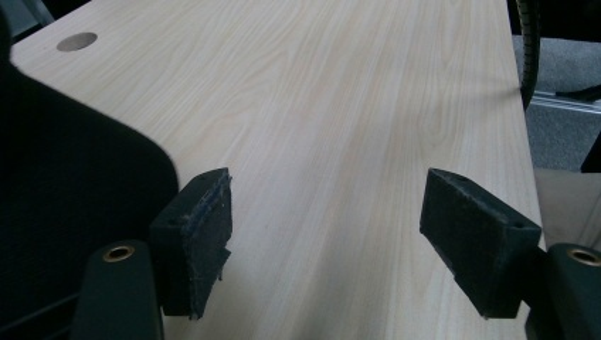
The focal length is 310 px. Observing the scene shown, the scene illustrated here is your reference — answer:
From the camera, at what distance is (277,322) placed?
0.171 m

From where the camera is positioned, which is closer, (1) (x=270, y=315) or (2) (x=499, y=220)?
(2) (x=499, y=220)

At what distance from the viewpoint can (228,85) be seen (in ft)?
1.032

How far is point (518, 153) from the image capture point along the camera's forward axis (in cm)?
23.5

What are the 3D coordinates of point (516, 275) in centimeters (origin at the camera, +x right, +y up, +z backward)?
(5.1, -2.5, -7.2)

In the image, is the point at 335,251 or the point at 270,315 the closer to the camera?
the point at 270,315

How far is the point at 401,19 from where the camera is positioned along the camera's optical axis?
0.382 meters

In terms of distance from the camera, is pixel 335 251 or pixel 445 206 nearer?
pixel 445 206

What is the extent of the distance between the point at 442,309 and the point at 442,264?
1.06 inches

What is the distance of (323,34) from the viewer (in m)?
0.369

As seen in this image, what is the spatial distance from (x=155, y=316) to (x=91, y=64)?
0.410m

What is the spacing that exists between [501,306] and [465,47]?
1.094 feet

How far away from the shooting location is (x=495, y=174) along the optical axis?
224mm

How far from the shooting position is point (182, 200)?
0.081 meters

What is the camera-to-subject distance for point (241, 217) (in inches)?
8.46

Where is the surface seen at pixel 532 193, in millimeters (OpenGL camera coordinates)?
(161, -16, -212)

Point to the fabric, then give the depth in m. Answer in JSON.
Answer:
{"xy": [64, 184], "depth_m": 0.109}

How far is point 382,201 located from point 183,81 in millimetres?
241
